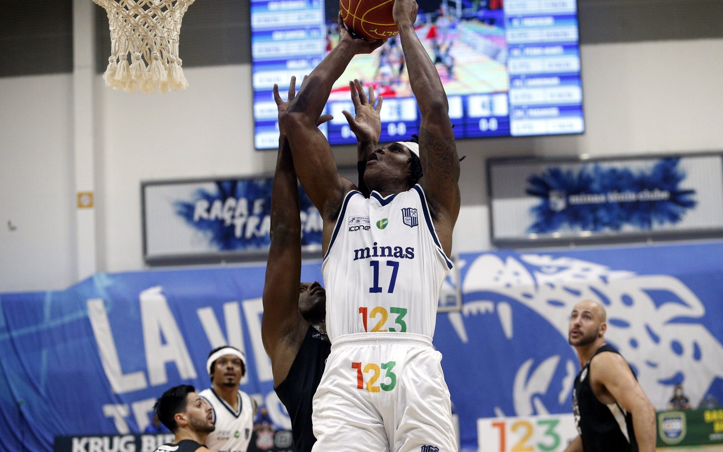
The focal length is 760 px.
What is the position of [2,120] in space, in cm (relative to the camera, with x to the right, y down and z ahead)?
(-622, -183, 1331)

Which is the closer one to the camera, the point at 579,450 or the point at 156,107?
the point at 579,450

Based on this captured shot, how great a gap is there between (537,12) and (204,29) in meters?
5.55

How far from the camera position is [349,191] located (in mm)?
2992

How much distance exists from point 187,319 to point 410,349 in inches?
357

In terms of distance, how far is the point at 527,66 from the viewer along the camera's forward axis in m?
11.7

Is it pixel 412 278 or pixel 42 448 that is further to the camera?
pixel 42 448

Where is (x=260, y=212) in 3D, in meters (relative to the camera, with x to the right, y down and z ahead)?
(-1.65, -0.21, 12.47)

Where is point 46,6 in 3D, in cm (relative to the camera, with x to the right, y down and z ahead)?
(-547, -381, 1330)

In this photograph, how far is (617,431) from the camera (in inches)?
170

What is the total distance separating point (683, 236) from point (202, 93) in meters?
8.30

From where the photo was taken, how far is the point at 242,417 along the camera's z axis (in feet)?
20.1

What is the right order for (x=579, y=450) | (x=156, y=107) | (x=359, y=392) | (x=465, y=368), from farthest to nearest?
(x=156, y=107), (x=465, y=368), (x=579, y=450), (x=359, y=392)

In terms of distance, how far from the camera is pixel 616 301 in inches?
433

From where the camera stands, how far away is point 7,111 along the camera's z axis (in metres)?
13.3

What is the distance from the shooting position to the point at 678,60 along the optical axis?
12727 mm

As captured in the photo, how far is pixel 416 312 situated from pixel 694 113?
11.5 metres

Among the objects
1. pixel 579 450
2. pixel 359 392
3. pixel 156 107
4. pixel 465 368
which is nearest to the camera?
pixel 359 392

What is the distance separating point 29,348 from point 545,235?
814cm

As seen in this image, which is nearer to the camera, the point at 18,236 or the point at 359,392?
the point at 359,392

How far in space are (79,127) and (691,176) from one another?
10137 millimetres

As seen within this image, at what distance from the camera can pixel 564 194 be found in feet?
40.3

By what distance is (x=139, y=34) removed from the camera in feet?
14.4
